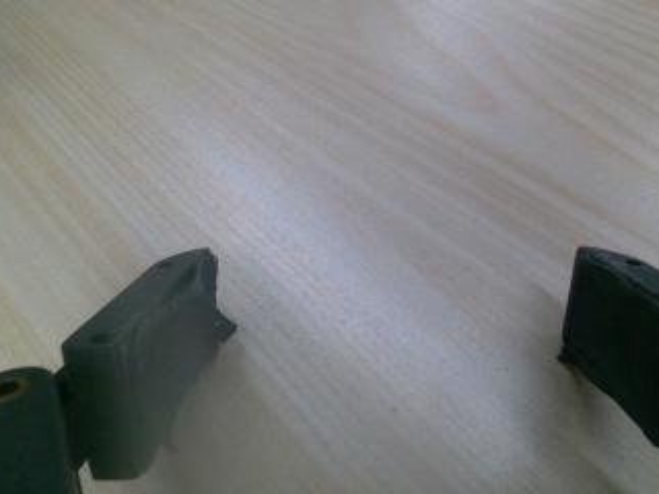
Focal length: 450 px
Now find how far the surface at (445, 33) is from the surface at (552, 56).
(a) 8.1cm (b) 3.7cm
(b)

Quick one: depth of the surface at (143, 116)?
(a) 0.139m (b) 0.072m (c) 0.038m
(a)

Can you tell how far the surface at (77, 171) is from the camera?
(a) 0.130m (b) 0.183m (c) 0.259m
(a)

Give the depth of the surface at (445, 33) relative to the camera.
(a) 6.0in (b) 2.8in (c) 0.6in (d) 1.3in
(a)

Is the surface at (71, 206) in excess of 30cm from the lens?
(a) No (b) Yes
(a)

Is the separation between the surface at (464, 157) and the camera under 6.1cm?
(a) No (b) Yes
(a)

